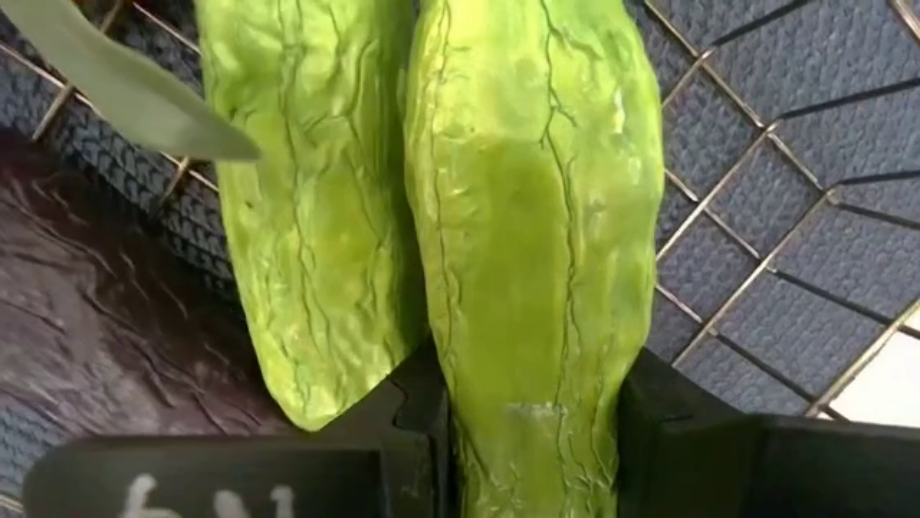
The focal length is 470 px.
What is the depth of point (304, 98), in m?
0.076
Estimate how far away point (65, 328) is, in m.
0.097
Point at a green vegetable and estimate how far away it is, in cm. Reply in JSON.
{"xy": [535, 171], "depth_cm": 6.1}
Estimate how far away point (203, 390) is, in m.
0.104
